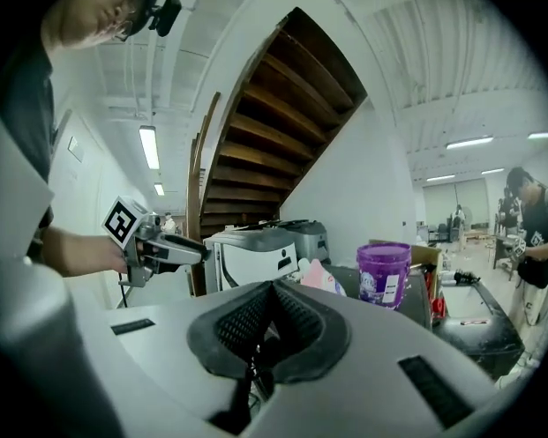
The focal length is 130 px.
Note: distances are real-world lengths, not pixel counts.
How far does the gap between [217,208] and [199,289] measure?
3.539ft

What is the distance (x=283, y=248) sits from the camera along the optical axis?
2.763 ft

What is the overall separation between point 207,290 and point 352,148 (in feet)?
6.69

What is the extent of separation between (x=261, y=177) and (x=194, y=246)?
150.1 cm

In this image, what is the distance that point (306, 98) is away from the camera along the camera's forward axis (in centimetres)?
95.0

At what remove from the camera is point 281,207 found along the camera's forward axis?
214.5 centimetres

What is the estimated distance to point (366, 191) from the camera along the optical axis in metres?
1.28

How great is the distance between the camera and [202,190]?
1366 mm

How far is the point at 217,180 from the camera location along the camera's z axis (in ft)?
4.25

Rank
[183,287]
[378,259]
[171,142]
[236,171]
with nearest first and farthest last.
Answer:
[378,259]
[236,171]
[171,142]
[183,287]

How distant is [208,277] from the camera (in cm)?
91.3

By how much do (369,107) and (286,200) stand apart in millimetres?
1671

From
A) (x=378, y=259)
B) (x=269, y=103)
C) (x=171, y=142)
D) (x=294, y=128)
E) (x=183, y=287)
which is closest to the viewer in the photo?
(x=378, y=259)

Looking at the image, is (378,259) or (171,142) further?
(171,142)

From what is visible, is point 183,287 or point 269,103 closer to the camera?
point 269,103

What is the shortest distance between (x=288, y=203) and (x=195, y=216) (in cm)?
131.9

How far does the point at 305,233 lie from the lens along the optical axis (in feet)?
4.12

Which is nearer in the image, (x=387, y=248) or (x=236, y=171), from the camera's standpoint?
(x=387, y=248)

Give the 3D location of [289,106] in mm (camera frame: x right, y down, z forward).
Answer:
(141, -1063, 1028)

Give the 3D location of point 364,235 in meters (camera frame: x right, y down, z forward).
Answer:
(1.006, 0.190, 1.324)

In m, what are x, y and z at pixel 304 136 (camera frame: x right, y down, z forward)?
(0.341, -0.942, 1.352)

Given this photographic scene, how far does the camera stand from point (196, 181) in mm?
1510

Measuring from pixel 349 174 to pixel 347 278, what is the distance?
1282mm
